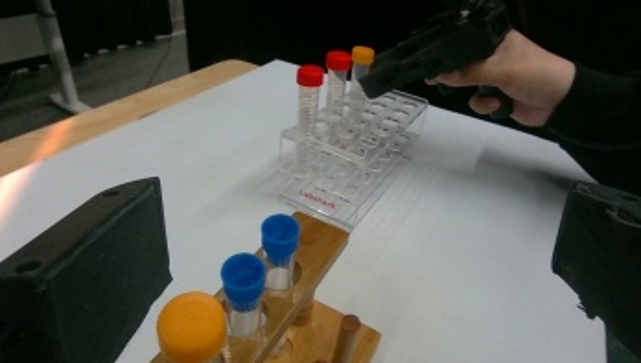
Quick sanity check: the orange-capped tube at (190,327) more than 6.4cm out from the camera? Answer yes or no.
Yes.
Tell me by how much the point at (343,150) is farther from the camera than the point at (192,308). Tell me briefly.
Roughly 19.4cm farther from the camera.
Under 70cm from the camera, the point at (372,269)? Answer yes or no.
Yes.
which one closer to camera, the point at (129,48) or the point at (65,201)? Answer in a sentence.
The point at (65,201) is closer to the camera.
